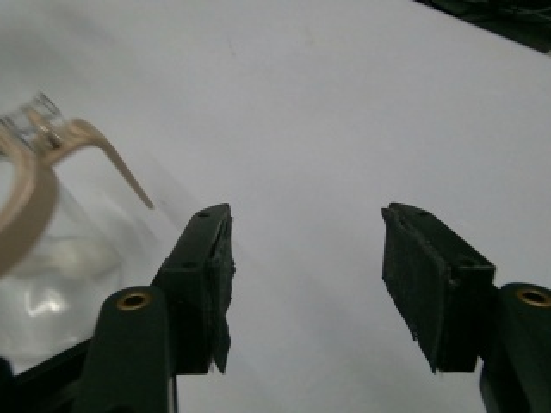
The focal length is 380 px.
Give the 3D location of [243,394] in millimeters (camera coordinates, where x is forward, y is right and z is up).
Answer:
(181, -15, -91)

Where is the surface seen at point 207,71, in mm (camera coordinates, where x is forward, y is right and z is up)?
(326, -59, 118)

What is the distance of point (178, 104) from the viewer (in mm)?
303

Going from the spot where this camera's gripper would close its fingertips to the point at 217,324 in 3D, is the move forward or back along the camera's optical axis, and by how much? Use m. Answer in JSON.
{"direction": "back", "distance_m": 0.036}

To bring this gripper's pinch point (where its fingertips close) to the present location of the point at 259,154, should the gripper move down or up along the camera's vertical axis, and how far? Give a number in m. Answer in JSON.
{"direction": "up", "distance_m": 0.044}

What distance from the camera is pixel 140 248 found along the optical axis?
9.01 inches

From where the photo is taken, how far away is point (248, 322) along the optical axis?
7.90 inches

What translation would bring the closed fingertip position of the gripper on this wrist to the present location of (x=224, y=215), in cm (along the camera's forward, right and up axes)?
(-1.6, -2.2, 0.4)

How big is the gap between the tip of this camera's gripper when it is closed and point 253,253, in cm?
11.6

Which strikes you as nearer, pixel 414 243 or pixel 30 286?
pixel 414 243

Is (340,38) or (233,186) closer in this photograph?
(233,186)

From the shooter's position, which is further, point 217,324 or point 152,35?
point 152,35

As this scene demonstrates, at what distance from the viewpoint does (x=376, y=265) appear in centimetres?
21.7

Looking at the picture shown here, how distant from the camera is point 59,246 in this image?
231mm

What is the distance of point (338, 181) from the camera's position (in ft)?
0.827

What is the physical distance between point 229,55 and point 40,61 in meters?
0.175

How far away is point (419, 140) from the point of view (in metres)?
0.271

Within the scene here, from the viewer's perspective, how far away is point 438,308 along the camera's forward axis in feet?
0.238

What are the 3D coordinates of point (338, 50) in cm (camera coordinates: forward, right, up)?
(33.6, 5.7, 14.0)

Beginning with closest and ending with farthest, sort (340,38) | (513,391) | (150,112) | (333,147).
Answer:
(513,391) < (333,147) < (150,112) < (340,38)

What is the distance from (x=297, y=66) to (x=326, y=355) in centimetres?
24.0

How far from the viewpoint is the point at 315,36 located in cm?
35.0

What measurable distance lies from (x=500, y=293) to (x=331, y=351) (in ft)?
0.449

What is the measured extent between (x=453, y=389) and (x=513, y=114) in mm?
213

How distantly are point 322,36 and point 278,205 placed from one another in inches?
7.70

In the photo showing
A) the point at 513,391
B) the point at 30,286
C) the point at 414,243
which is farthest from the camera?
the point at 30,286
